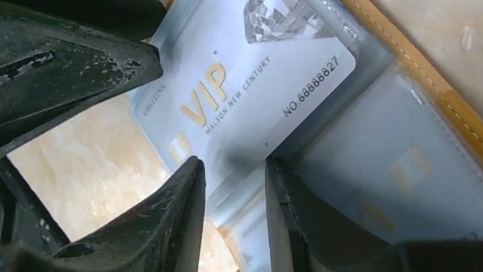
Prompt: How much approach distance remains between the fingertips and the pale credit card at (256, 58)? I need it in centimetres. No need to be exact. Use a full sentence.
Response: The forward offset of the pale credit card at (256, 58) from the gripper's fingertips along the tool axis is 2 centimetres.

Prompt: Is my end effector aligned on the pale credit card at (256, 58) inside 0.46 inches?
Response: no

